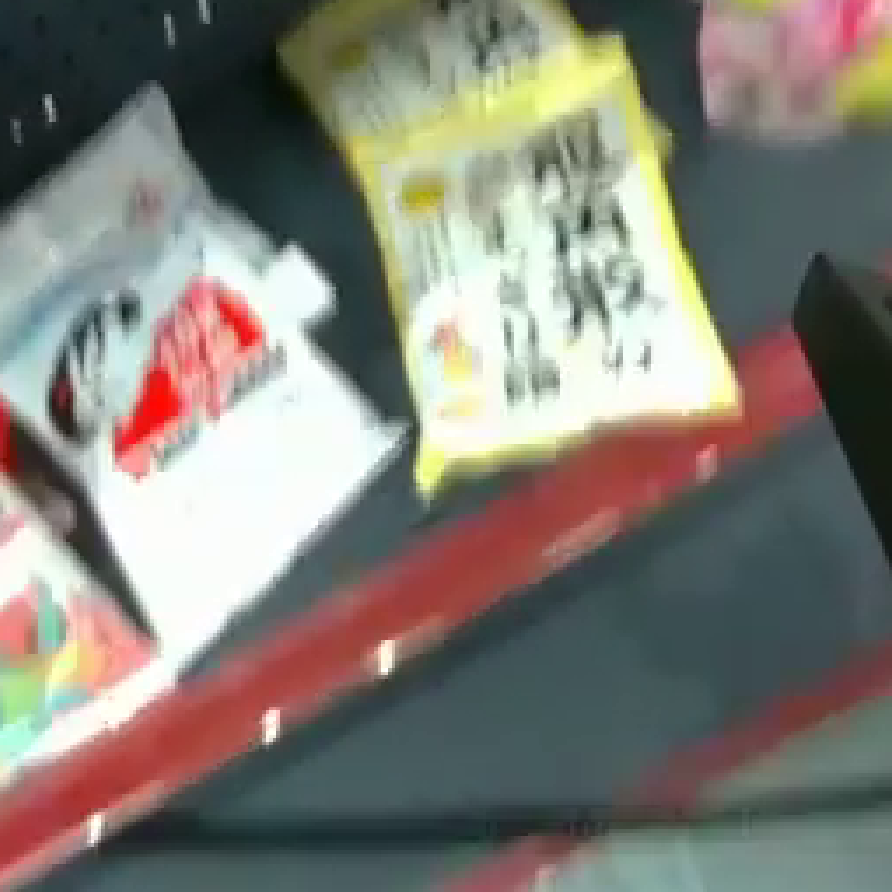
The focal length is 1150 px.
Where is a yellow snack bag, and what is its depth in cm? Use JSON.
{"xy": [561, 341], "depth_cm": 46.5}
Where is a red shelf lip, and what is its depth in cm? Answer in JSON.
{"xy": [372, 627], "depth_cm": 48.6}
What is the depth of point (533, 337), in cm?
47.1
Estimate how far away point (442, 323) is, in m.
0.489
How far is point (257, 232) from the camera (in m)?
0.579
